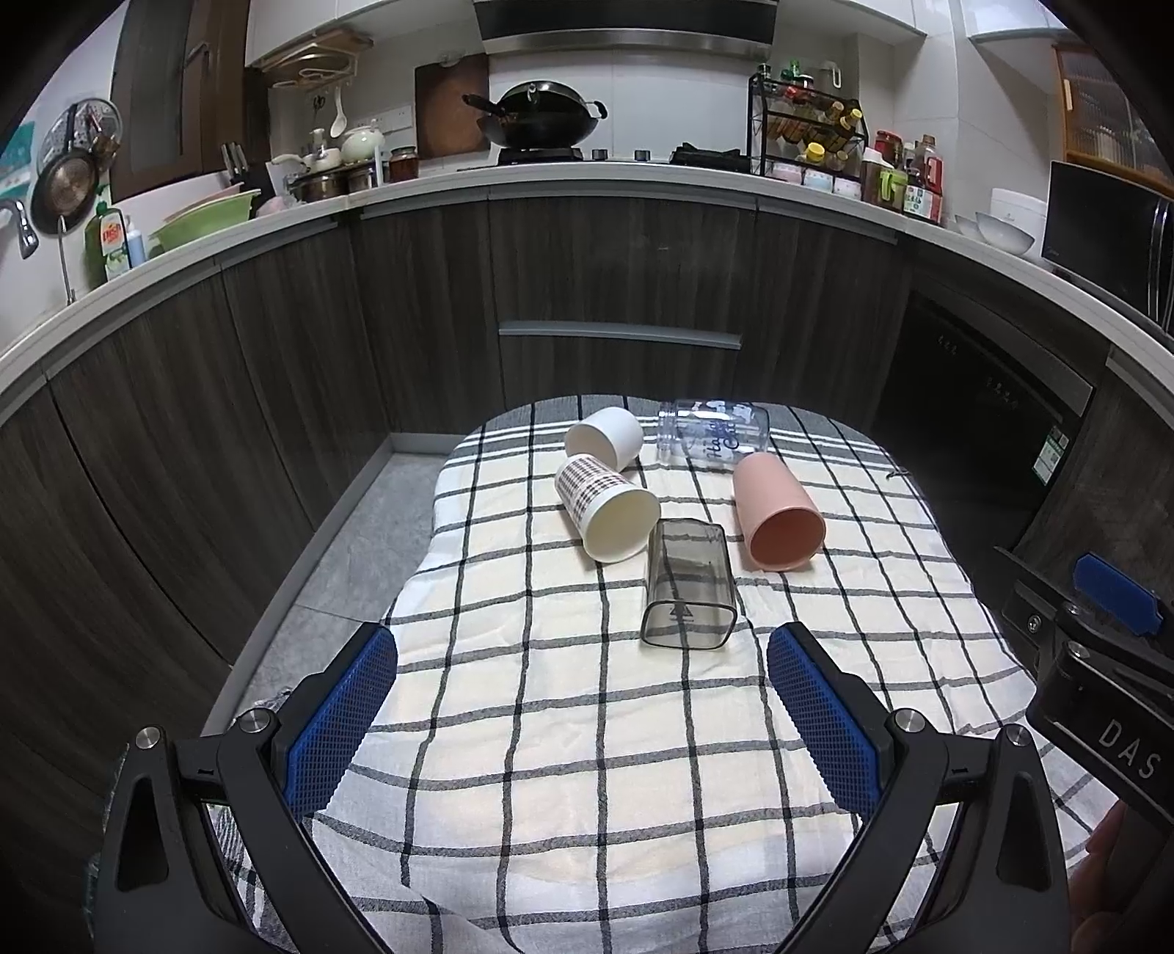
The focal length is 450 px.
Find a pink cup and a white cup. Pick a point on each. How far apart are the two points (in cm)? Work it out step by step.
Pink cup: pixel (784, 528), depth: about 39.0 cm
White cup: pixel (613, 514), depth: about 37.0 cm
Gap across the image: about 16.3 cm
Depth gap = 39.0 - 37.0 = 2.0 cm
Straight-line distance = sqrt(gap across the image^2 + depth gap^2) = sqrt(16.3^2 + 2.0^2) = 16.4 cm
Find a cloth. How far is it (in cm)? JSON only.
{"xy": [552, 783], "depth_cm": 24.7}
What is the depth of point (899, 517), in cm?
43.7
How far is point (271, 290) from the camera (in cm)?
69.7
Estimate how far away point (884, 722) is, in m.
0.064
